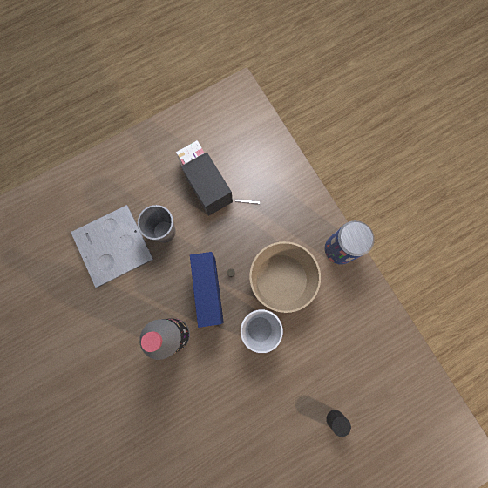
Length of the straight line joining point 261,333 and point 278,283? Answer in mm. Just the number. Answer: 106
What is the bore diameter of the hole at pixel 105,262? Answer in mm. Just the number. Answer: 36
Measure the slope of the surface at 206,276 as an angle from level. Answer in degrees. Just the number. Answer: 0
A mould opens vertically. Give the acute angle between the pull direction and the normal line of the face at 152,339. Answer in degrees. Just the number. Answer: 0
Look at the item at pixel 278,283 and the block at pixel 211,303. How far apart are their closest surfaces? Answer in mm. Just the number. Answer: 63
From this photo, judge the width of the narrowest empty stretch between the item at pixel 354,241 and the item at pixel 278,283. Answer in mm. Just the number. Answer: 41
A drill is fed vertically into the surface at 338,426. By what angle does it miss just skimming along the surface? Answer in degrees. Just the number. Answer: 90
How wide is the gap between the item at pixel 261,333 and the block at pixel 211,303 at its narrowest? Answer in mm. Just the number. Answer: 36
